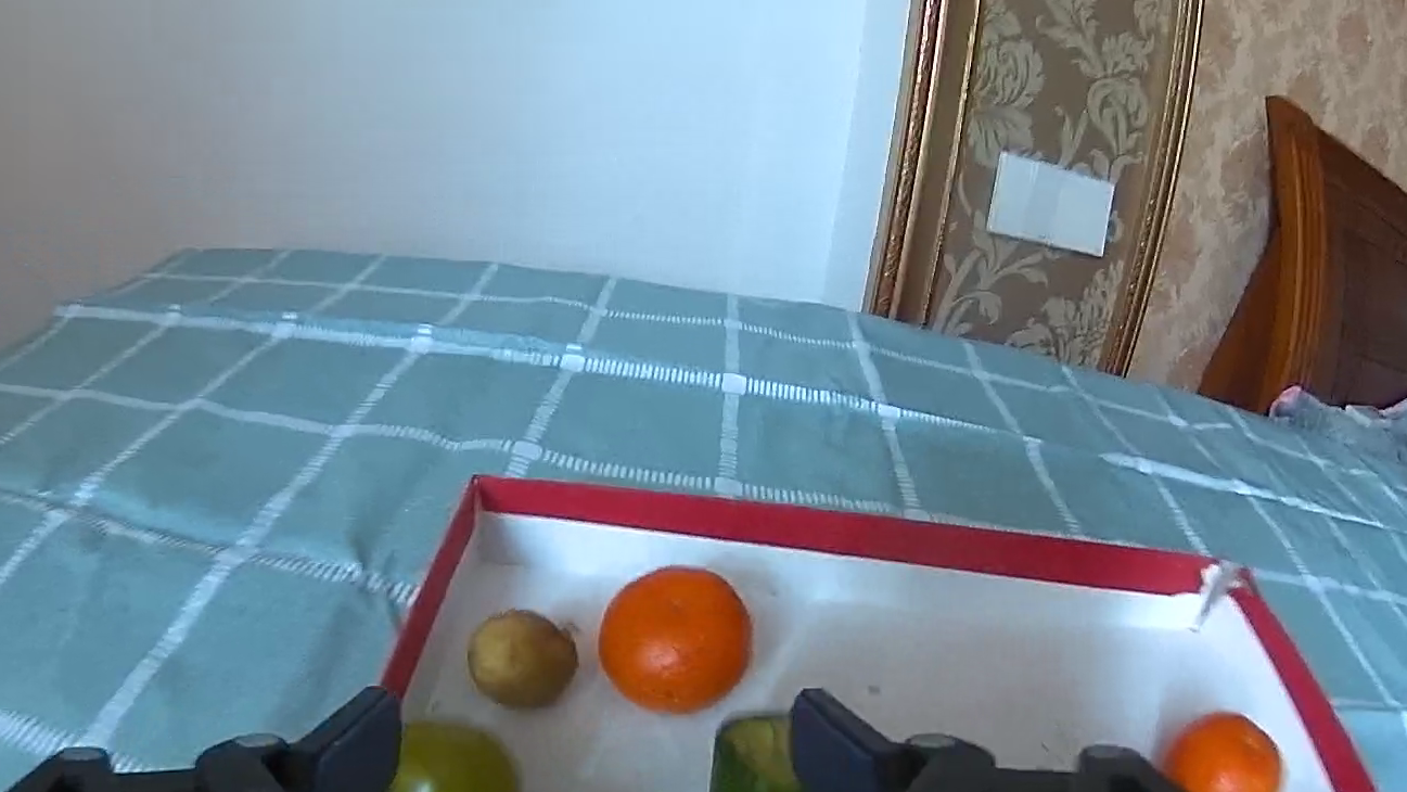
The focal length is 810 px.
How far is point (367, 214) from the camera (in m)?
0.758
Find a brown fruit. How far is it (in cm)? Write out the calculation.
Location: (523, 660)
Edges: (471, 635), (568, 684)
Span in pixels = sqrt((568 - 471)**2 + (684 - 635)**2) = 109 px
Physical span ~ 3.1 cm
Distance from the camera = focal length * physical span / span in pixels = 810 * 3.1 / 109 = 23.0 cm
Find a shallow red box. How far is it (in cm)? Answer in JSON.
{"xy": [838, 534], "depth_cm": 27.6}
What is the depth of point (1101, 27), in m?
0.631
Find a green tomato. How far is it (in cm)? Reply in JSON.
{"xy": [452, 784], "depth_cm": 17.3}
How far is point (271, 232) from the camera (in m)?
0.753
